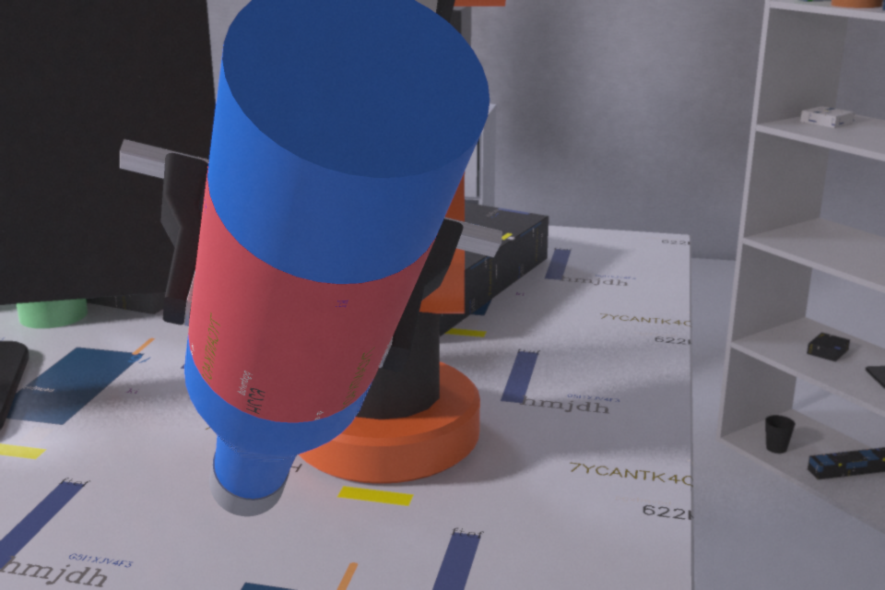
Question: Estimate the camera's range to the bottle at [318, 219].
Answer: Around 22.1cm.

Question: Can you measure the surface at [385, 546] to the bottle at [318, 219]?
Answer: It's about 42.9cm.

Question: Depth order question: does the surface at [612, 418] come after the surface at [228, 428] going away from the camera?
Answer: Yes.

Question: If I'm looking through this camera, how far away is the surface at [470, 432]?
Answer: The surface at [470, 432] sits about 70.3cm away.

Question: What's the camera's distance to the surface at [113, 112]?
Answer: The camera is 73.7cm from the surface at [113, 112].

Question: Estimate how far from the lens the surface at [683, 298] is.
Answer: It's 98.1cm away.

Question: depth from camera for the surface at [385, 546]
Answer: Looks like 61.6cm.

Question: What's the range from the camera to the surface at [837, 421]?
Answer: 267.8cm, roughly.

